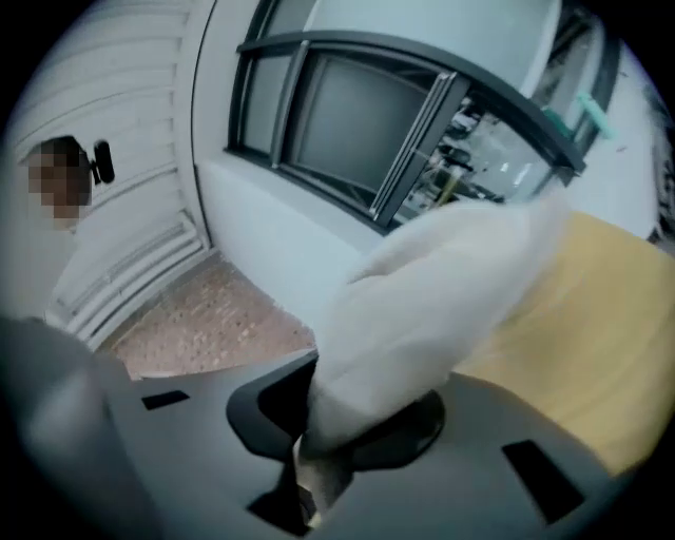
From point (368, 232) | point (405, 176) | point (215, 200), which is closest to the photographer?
point (405, 176)

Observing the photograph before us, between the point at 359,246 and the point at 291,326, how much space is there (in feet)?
3.627

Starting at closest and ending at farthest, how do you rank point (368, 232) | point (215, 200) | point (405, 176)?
point (405, 176) < point (368, 232) < point (215, 200)

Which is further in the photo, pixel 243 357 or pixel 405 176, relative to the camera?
pixel 243 357

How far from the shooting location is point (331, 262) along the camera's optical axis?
2.760 feet

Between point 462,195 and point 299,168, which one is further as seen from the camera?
point 462,195

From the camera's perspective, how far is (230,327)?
1.243 metres

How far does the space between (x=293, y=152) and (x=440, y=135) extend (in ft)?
2.978

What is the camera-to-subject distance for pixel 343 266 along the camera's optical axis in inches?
32.26

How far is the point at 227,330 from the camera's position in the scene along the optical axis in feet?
3.990

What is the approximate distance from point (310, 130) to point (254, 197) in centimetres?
59.0

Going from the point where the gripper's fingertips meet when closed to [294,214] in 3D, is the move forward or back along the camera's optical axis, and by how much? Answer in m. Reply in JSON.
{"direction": "forward", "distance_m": 0.673}

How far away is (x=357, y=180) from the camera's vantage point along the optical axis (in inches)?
38.19

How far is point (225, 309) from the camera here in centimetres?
131.3

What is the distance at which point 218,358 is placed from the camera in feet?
3.484

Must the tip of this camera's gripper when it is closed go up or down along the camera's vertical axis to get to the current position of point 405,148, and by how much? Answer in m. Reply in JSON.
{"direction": "up", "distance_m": 0.596}

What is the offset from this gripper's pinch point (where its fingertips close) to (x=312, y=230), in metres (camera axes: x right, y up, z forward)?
(-0.121, 0.250, 0.676)

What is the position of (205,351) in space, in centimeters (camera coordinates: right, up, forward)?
(-113.9, -70.5, 104.1)

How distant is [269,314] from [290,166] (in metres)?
1.285

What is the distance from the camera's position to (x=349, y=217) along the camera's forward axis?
2.843 ft

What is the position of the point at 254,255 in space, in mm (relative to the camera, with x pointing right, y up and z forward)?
(-686, 114, 1223)

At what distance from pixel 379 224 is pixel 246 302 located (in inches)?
54.91

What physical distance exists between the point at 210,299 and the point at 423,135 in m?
2.004

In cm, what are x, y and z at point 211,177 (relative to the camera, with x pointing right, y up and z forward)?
(-98.9, 71.9, 94.8)

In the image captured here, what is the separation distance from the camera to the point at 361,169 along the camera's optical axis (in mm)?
913

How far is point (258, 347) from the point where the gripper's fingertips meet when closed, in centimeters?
146.6
